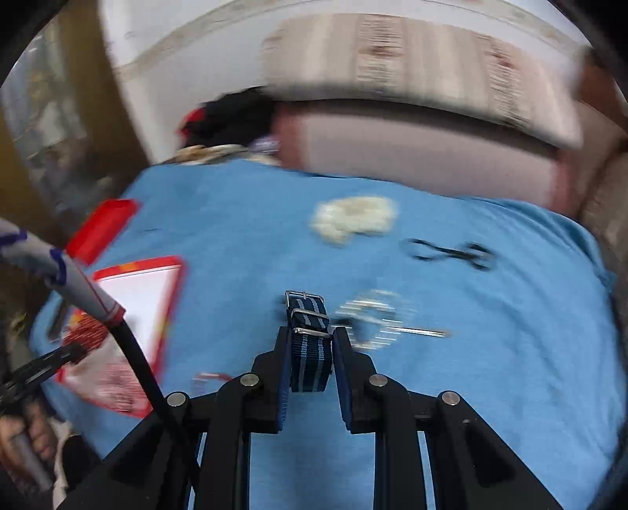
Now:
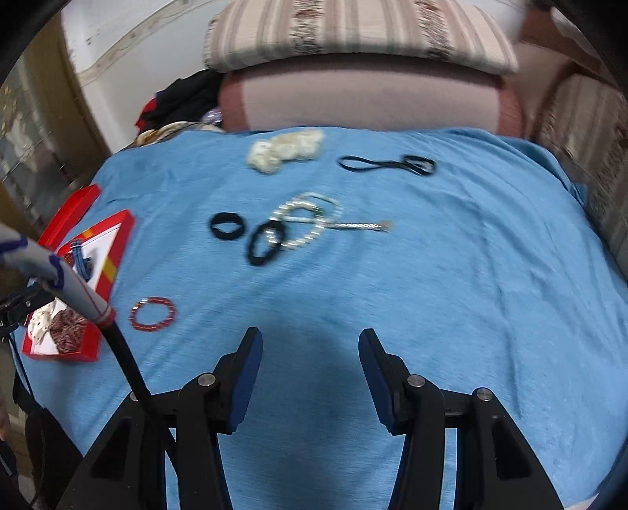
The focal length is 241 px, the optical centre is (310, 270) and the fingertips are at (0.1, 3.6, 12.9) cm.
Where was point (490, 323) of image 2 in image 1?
[508, 428]
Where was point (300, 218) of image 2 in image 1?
[372, 318]
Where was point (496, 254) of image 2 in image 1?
[528, 366]
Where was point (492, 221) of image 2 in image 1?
[532, 332]
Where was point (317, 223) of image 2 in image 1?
[386, 325]
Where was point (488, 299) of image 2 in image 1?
[512, 408]
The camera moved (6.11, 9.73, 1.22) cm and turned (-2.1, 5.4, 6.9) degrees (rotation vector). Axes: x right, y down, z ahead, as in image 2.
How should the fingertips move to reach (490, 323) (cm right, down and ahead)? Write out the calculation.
Same point in image 1: (508, 428)
Lens distortion: too large to triangulate
Estimated depth ≈ 16.8 cm
Right of the camera ≈ 16.2 cm
Down from the camera ≈ 4.8 cm
From the fingertips = (right, down, depth) - fingertips = (16.2, 4.8, 16.8) - (0.1, 3.6, 12.9) = (16.1, 1.2, 3.9) cm
Would closing now pinch that exact spot? no
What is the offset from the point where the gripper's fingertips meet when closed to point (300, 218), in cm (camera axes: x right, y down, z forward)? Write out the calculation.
Same point in image 1: (372, 318)
Lens distortion: small
Corrected for the turn = (372, 318) rotated by (2.1, -5.4, -6.9) degrees = (353, 302)
Disparity in y = 302 - 218 = 84 px
Pixels from centre = 302 - 270 = 32 px
Depth = (focal length × move down - pixels from centre × move ahead) / disparity = (241 × 9.73 - 32 × 1.22) / 84 = (2344.93 - 39.04) / 84 = 2305.89 / 84 = 27.5 cm
Right of the camera = (x - centre x) × depth / focal length = (300 - 310) × 27.5 / 241 = -1.1 cm
Down from the camera = (y - centre y) × depth / focal length = (218 - 270) × 27.5 / 241 = -5.9 cm
From the fingertips = (right, down, depth) - fingertips = (-1.1, -5.9, 27.5) - (0.1, 3.6, 12.9) = (-1.2, -9.5, 14.6) cm
Would closing now pinch that exact spot? no
